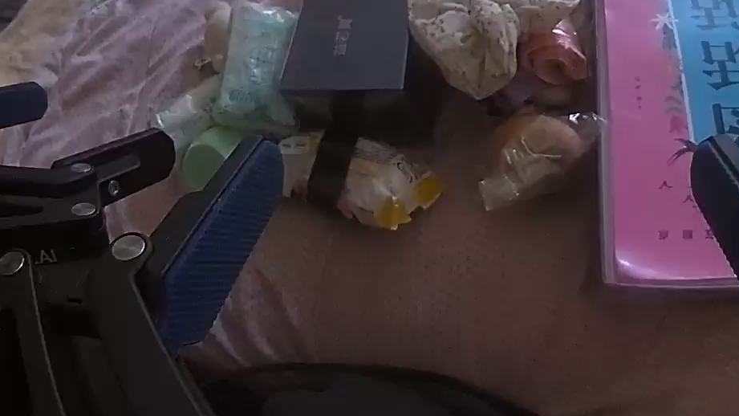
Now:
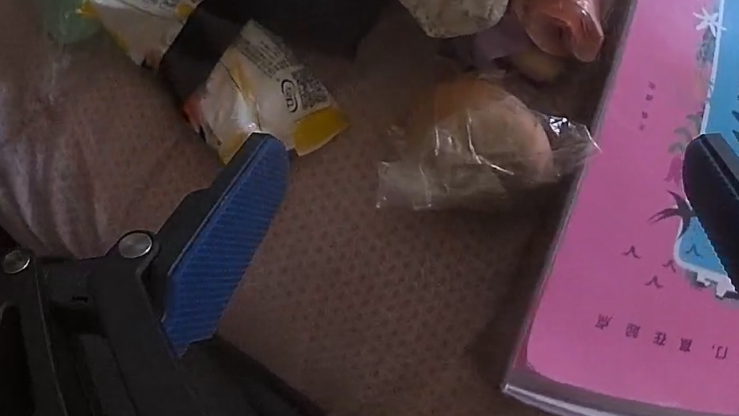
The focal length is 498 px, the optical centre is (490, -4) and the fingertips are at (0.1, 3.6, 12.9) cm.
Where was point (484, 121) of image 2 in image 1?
[530, 134]
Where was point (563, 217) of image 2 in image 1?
[602, 184]
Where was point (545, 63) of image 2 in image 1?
[556, 91]
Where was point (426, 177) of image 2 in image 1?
[509, 179]
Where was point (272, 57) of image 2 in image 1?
[383, 153]
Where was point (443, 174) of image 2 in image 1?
[519, 173]
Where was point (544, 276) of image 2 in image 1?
[607, 225]
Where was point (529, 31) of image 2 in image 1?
[538, 74]
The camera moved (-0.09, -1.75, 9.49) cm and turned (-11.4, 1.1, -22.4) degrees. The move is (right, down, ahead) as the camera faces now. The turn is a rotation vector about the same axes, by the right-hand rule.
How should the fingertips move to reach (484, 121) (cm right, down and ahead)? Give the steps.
In image 1: (530, 134)
Lens distortion: small
Corrected for the turn = (530, 134) rotated by (11.4, -1.1, 22.4) degrees = (484, 37)
Shift in y = 37 − 121 = -84 px
Pixels from centre = 37 − (-4) = 41 px
Depth = (focal length × move down − pixels from centre × move ahead) ÷ shift = (498 × (-1.75) − 41 × 9.49) ÷ (-84) = (-871.5 − 389.09) ÷ (-84) = -1260.59 ÷ (-84) = 15.0 cm
Right of the camera = (x − centre x) × depth ÷ focal length = (484 − 490) × 15.0 ÷ 498 = -0.2 cm
Down from the camera = (y − centre y) × depth ÷ focal length = (121 − (-4)) × 15.0 ÷ 498 = 3.8 cm
From the fingertips = (right, down, depth) − fingertips = (-0.2, 3.8, 15.0) − (0.1, 3.6, 12.9) = (-0.3, 0.2, 2.1) cm
If I closed now, would that point be between the fingertips? no
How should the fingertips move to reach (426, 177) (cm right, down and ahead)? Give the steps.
In image 1: (509, 179)
Lens distortion: small
Corrected for the turn = (509, 179) rotated by (11.4, -1.1, 22.4) degrees = (450, 67)
Shift in y = 67 − 177 = -110 px
Pixels from centre = 67 − (-4) = 71 px
Depth = (focal length × move down − pixels from centre × move ahead) ÷ shift = (498 × (-1.75) − 71 × 9.49) ÷ (-110) = (-871.5 − 673.79) ÷ (-110) = -1545.29 ÷ (-110) = 14.0 cm
Right of the camera ≈ -1.9 cm
Down from the camera ≈ 5.4 cm
From the fingertips = (right, down, depth) − fingertips = (-1.9, 5.4, 14.0) − (0.1, 3.6, 12.9) = (-2.0, 1.8, 1.1) cm
If I closed now, would that point be between the fingertips? no
